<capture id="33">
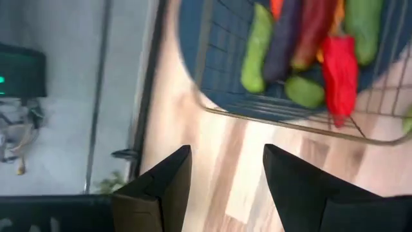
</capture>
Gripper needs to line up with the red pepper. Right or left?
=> right
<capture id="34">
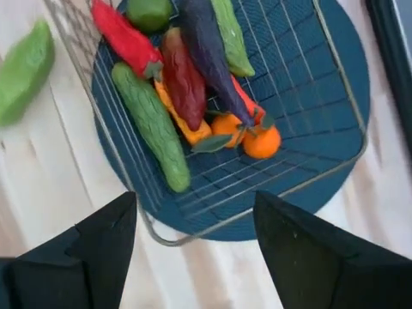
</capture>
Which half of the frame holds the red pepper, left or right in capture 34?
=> left
